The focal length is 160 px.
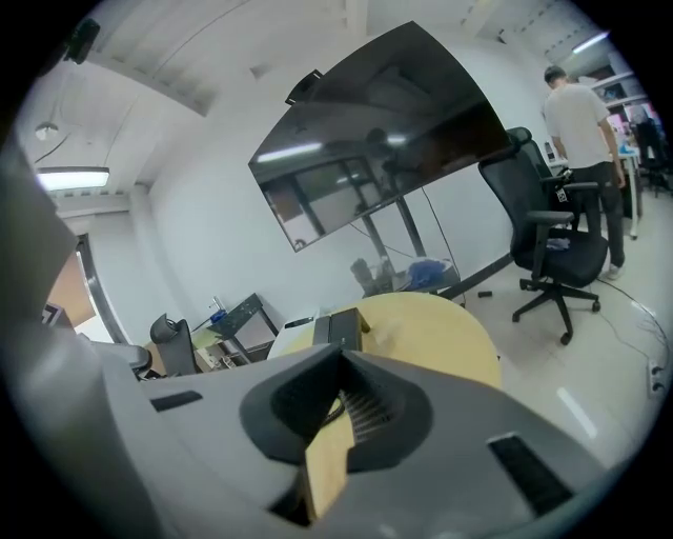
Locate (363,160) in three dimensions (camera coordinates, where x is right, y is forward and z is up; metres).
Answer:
(0.104, 0.575, 0.434)

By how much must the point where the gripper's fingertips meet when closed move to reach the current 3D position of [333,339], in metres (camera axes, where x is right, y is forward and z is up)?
(-0.002, 0.218, -0.106)

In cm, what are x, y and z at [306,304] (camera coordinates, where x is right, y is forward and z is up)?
(-26.7, 131.1, -32.8)

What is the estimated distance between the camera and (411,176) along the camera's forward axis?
52.7 centimetres

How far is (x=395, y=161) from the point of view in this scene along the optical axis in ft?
1.723

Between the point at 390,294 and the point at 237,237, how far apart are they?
4.190 ft

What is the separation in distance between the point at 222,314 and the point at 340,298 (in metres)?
0.919

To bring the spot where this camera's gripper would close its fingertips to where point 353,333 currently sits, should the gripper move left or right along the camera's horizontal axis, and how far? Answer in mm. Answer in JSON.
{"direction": "right", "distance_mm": 40}

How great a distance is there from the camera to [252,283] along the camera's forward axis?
1.295 meters

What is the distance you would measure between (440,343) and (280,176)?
3.205 ft

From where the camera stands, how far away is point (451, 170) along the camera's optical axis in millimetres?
450

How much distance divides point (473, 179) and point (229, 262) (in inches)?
85.52

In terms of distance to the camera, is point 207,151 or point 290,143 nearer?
point 290,143

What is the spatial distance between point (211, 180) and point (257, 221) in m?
0.631

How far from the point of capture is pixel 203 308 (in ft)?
4.667

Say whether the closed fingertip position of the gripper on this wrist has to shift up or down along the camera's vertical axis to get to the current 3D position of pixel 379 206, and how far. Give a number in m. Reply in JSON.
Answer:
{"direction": "up", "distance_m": 0.307}

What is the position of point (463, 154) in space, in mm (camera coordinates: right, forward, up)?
(446, 403, 399)

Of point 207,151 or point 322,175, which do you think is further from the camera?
point 207,151

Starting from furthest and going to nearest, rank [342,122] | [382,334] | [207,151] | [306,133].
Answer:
[207,151]
[306,133]
[342,122]
[382,334]

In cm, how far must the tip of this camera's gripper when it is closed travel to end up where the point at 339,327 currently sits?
24.9

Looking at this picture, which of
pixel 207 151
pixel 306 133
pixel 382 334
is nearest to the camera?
pixel 382 334

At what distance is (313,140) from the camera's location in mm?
612

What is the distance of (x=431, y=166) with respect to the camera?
478 millimetres

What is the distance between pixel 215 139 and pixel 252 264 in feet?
4.048

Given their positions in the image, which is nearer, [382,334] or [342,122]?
[382,334]

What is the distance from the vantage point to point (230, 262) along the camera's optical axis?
125.6cm

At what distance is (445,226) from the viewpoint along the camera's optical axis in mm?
1067
